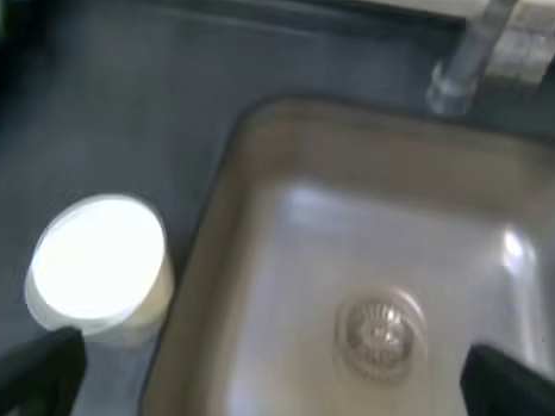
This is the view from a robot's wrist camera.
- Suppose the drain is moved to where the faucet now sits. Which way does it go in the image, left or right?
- right
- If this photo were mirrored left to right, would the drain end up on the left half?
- yes
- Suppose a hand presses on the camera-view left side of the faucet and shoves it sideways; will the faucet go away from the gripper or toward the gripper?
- away from the gripper
